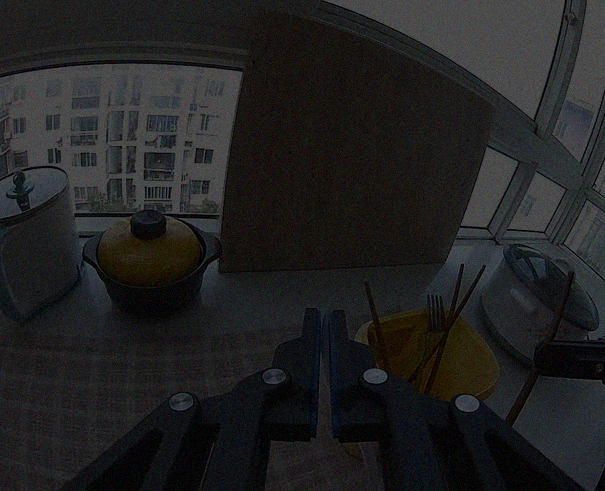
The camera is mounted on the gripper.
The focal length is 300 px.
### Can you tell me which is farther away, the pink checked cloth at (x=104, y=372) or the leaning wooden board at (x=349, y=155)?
leaning wooden board

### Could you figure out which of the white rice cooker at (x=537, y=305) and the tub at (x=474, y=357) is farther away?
white rice cooker

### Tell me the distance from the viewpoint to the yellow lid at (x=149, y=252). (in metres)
0.331

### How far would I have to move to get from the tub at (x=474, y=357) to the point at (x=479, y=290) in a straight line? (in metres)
0.438

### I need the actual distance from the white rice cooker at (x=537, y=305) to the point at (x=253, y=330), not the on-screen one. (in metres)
0.462

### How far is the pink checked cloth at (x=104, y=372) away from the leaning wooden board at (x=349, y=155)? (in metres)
0.474

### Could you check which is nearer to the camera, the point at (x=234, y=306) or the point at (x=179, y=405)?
point at (x=179, y=405)

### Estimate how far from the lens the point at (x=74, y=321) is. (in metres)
0.310

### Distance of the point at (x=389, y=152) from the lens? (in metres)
0.488

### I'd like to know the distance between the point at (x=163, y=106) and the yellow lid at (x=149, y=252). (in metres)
0.264

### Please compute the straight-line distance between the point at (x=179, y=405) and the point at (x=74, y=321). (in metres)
0.379

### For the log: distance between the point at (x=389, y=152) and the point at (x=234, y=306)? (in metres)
0.363

